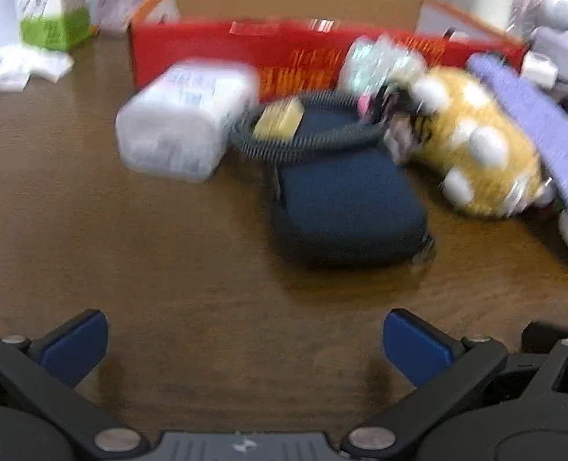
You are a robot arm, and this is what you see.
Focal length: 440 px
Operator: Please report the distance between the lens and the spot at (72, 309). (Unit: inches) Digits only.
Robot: 6.5
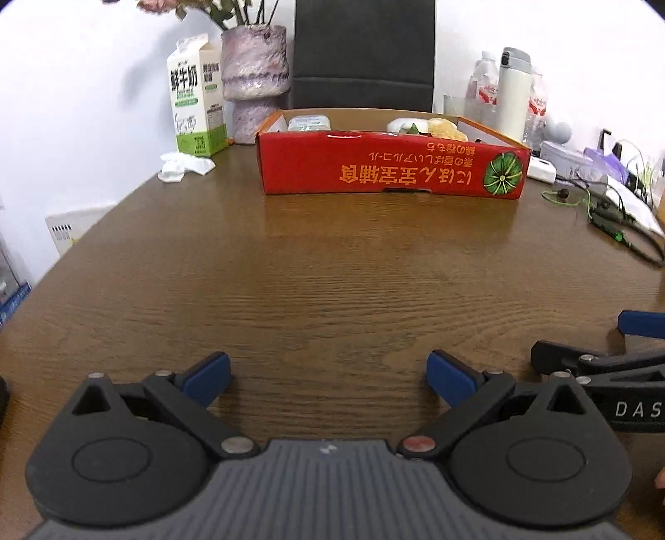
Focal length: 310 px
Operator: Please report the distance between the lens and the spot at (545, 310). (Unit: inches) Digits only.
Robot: 7.3
